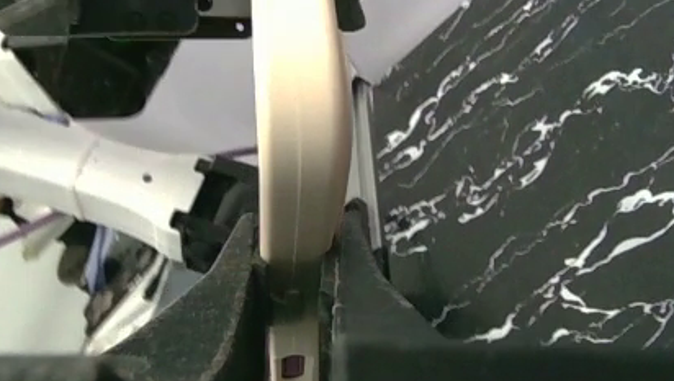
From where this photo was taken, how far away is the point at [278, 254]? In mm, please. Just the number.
111
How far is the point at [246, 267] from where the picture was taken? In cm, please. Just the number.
11.0
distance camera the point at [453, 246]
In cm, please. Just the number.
49.9
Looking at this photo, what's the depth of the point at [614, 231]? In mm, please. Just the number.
396
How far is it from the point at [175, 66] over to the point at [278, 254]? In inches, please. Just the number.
27.1
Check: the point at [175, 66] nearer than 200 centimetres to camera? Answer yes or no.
Yes
